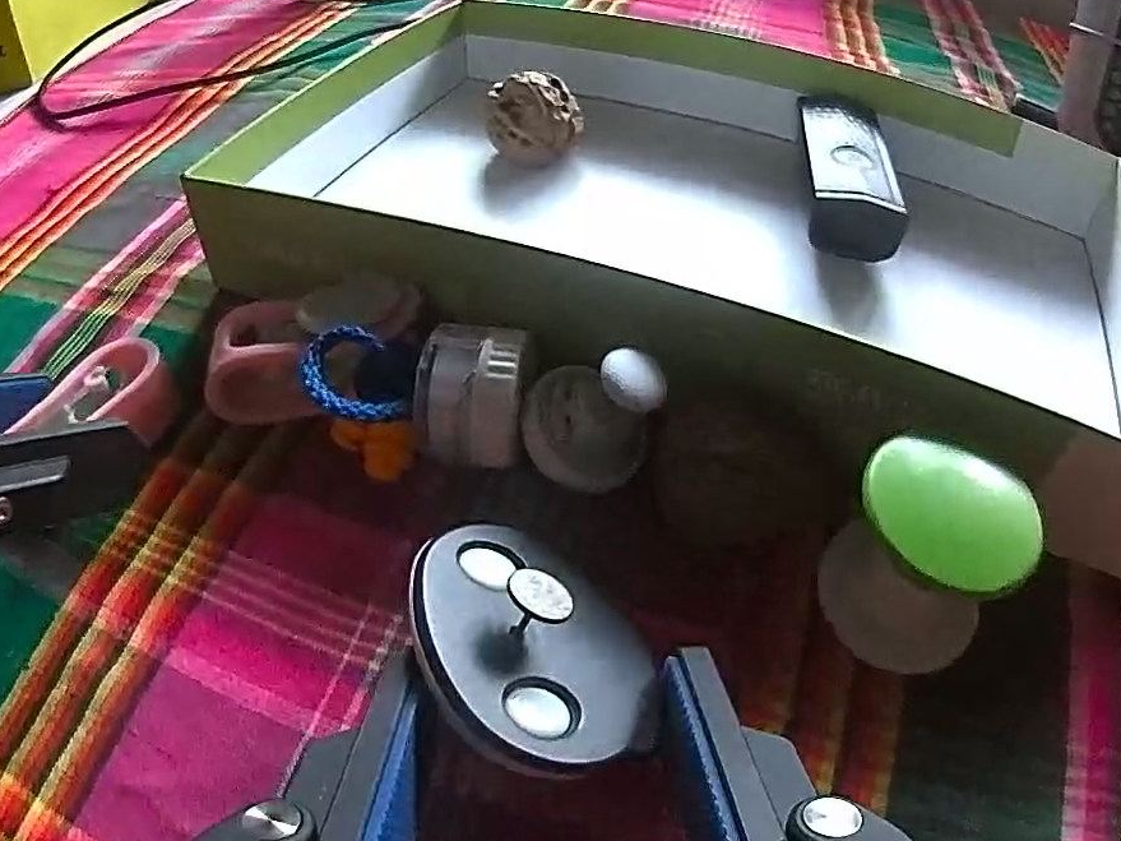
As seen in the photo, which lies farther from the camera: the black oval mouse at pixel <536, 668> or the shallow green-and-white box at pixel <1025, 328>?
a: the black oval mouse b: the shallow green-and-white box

b

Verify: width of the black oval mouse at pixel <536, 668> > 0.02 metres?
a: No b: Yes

b

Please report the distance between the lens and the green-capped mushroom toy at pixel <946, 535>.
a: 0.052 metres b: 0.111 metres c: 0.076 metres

b

